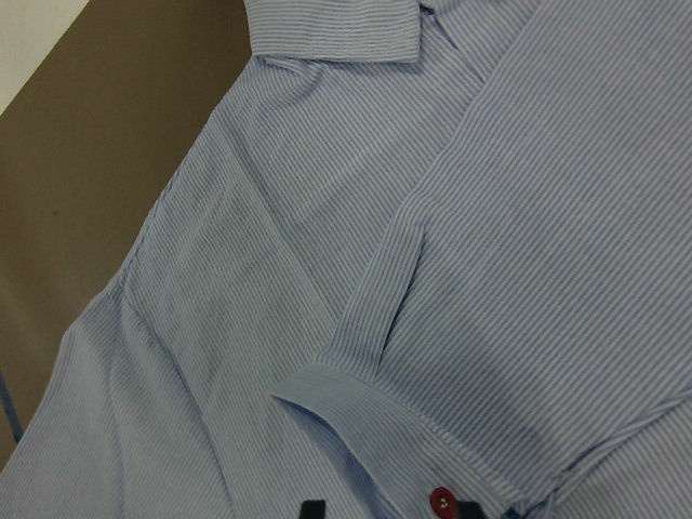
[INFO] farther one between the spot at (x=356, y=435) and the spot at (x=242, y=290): The spot at (x=242, y=290)
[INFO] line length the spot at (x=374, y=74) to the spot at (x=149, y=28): 18.0 cm
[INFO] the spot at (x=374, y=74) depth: 27.3 cm
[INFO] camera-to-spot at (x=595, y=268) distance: 21.6 cm
